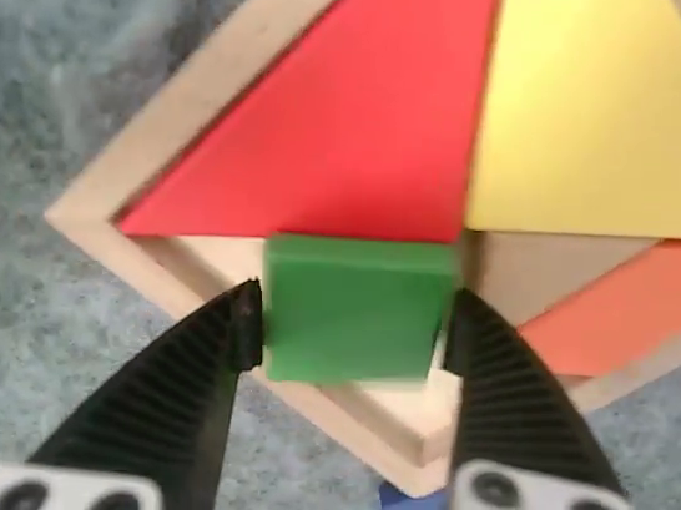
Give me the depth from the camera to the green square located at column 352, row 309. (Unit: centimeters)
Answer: I'd say 11.8 cm.
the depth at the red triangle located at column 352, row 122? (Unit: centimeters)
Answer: I'd estimate 10.7 cm.
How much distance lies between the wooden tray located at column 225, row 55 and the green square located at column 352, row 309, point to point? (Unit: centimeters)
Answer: Close to 5.7 cm.
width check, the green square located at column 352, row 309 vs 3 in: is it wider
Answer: no
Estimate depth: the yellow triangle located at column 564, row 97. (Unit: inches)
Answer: Approximately 4.1 in.
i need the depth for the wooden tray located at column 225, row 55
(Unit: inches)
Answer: Roughly 4.1 in.
